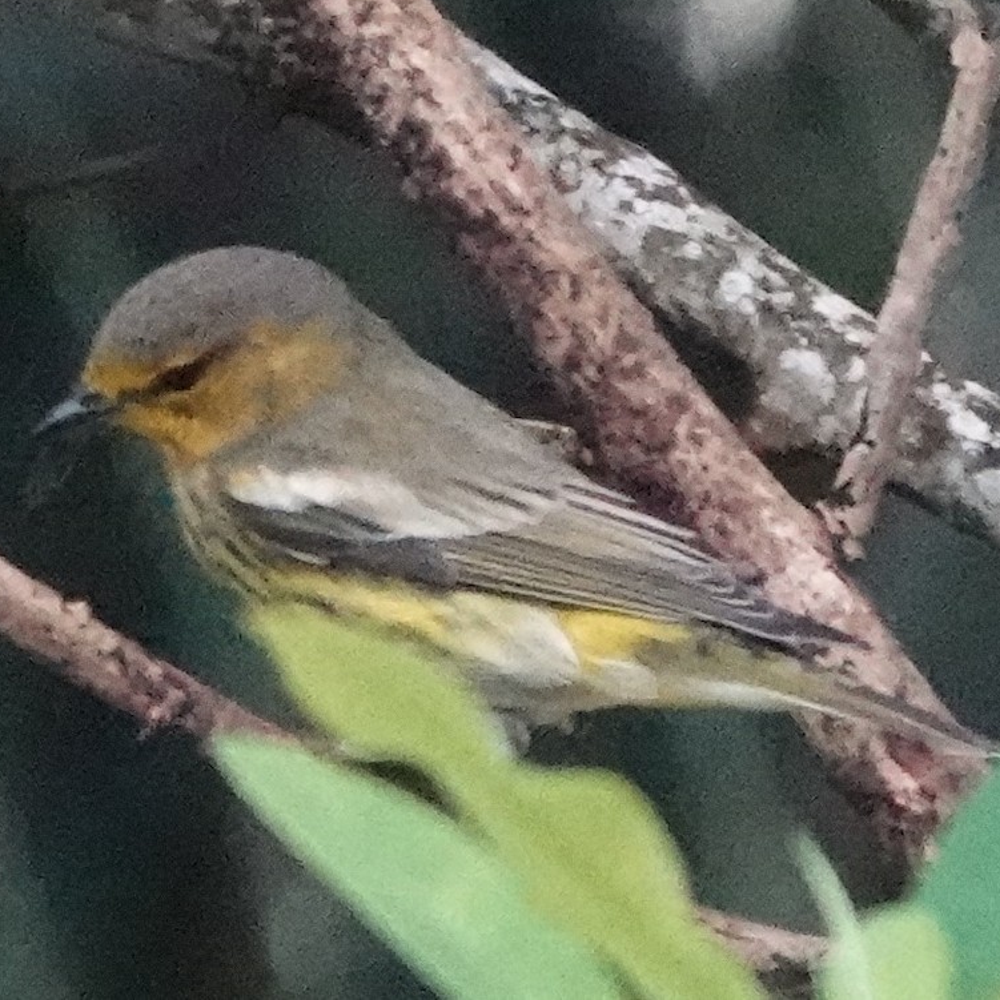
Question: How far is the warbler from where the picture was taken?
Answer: 31.6 cm

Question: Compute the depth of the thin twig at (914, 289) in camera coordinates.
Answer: 28.1 cm

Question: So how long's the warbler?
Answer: 12.3 cm

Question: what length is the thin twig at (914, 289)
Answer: 6.0 cm

